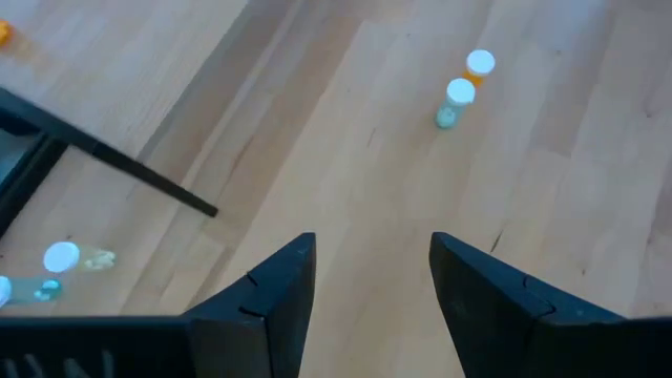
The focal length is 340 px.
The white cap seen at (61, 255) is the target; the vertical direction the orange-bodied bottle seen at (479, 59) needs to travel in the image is down.
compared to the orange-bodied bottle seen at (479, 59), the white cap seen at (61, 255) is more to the left in this shot.
